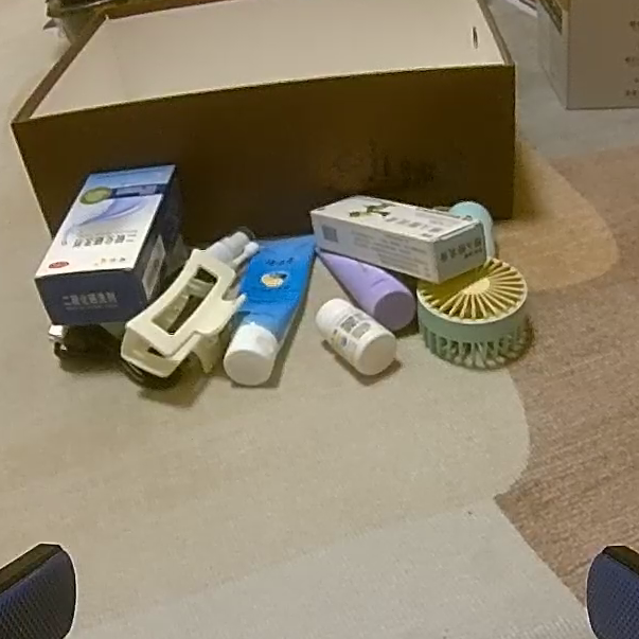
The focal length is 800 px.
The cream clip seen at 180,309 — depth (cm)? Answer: It's 46.4 cm away.
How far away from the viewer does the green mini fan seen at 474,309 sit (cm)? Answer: About 43.0 cm.
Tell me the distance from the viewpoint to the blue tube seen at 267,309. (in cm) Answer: It's 47.3 cm away.
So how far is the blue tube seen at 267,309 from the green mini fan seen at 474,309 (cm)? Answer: Around 12.4 cm, point to point.
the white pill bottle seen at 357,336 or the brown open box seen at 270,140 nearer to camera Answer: The white pill bottle.
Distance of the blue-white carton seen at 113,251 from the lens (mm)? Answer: Maybe 448 mm.
